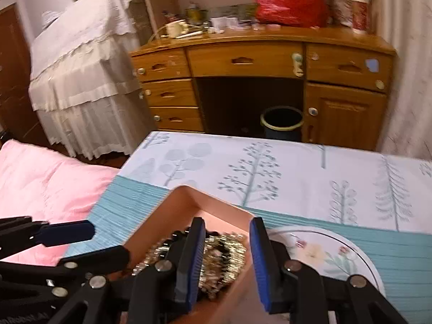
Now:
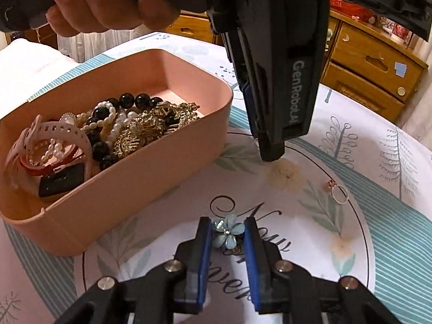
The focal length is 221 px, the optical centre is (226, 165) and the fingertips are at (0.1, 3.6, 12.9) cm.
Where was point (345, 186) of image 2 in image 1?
[354, 243]
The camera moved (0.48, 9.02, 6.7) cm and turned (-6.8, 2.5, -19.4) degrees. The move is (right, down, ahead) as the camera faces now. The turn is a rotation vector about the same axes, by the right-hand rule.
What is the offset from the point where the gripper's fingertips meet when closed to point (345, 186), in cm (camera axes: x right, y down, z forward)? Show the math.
Match in image 1: (354, 243)
Lens distortion: too large to triangulate
Depth by eye ≈ 16.5 cm
Right of the camera ≈ 10.0 cm
Down from the camera ≈ 1.8 cm
From the fingertips = (right, down, depth) − fingertips = (10.0, 1.8, 16.5) − (0.1, 3.6, 12.9) = (9.9, -1.8, 3.6) cm
Between the fingers? no
